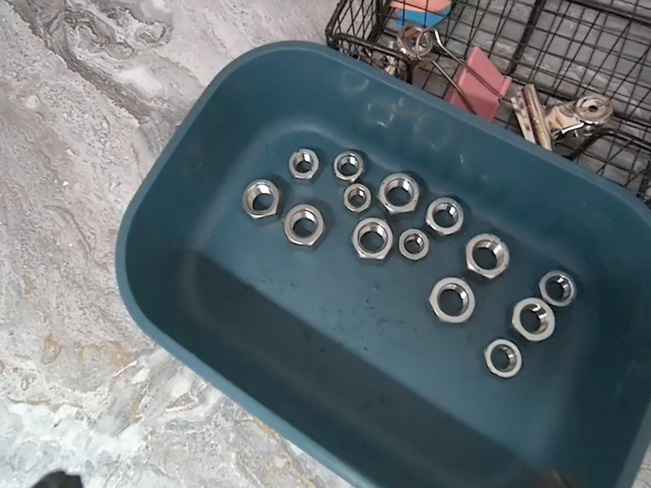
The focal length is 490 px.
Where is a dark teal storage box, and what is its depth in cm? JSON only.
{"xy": [312, 331], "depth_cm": 28.2}
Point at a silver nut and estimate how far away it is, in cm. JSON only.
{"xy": [487, 253], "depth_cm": 28.5}
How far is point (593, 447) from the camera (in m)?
0.238
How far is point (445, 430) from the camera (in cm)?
26.0
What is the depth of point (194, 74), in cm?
34.8
